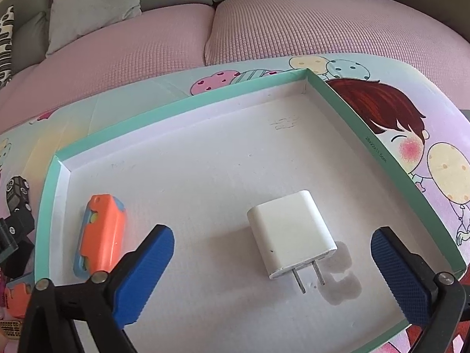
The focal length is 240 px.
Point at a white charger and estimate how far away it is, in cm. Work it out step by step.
Position in the image: (291, 233)
Edges: (261, 256), (329, 230)
Size in the image = √((329 − 261)² + (256 − 230)²) = 73 px
Physical size ≈ 4.1 cm
Distance from the camera = focal length × physical size / size in the image = 240 × 4.1 / 73 = 13.5 cm
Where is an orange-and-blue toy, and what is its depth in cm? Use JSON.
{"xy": [100, 235], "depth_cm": 13.0}
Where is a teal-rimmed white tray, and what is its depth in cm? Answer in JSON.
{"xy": [359, 132], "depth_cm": 18.6}
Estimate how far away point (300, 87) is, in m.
0.241
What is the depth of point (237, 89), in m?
0.219
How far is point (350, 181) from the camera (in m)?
0.178
